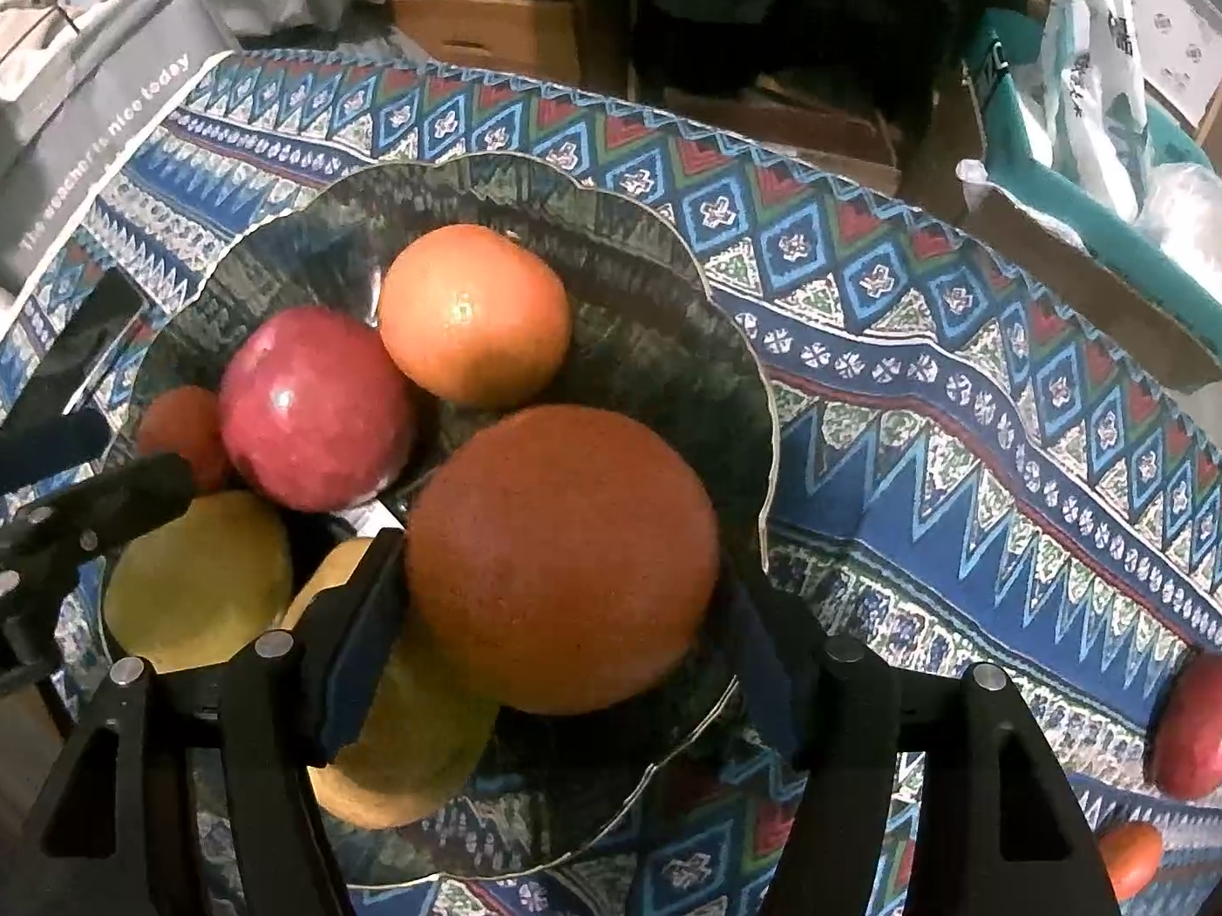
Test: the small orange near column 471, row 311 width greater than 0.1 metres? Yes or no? no
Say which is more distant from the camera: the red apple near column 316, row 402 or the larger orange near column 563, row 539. red apple
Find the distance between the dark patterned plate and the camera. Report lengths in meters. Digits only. 0.14
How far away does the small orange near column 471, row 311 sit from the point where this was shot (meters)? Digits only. 0.15
